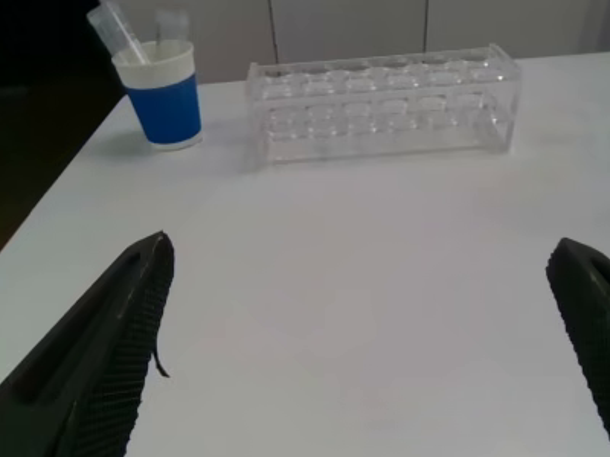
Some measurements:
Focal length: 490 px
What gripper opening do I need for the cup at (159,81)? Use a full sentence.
The width across the cup at (159,81) works out to 6.3 centimeters.
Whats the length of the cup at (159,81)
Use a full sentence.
The span of the cup at (159,81) along its longest direction is 10.8 centimeters.
